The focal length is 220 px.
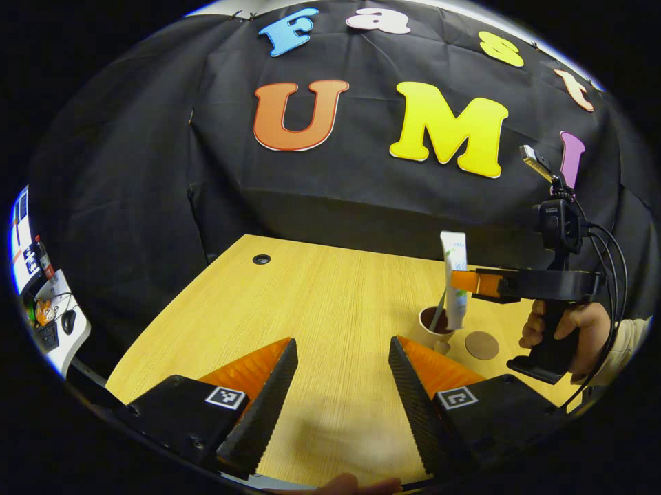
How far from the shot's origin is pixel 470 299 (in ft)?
1.513

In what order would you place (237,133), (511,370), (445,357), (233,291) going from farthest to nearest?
(237,133), (233,291), (511,370), (445,357)

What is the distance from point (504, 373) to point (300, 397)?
1.234 feet

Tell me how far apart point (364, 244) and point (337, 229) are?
9.4 cm

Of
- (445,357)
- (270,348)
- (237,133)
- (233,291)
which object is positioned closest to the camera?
(445,357)

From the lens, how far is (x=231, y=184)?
61.0cm

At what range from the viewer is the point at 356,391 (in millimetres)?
268

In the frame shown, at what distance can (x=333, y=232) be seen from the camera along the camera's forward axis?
65.2 centimetres

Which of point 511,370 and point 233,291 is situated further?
point 233,291

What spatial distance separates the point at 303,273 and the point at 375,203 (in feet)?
0.935

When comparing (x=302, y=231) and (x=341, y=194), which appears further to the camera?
(x=302, y=231)

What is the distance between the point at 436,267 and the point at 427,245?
7.9 centimetres

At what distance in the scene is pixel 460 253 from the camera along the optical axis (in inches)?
10.07

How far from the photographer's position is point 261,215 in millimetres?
660

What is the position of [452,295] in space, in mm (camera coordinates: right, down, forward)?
(157, 70, 246)

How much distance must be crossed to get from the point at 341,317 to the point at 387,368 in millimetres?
151

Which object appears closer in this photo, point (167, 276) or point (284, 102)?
point (284, 102)

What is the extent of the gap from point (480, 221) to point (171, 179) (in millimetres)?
934

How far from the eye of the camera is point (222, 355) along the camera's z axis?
0.299 metres

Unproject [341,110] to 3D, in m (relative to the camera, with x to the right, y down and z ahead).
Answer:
(0.020, -0.426, 0.492)

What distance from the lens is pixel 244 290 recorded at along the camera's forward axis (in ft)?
1.520

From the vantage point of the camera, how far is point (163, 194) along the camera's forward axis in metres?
0.504

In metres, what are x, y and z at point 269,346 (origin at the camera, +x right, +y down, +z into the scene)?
(-0.042, 0.075, 0.131)
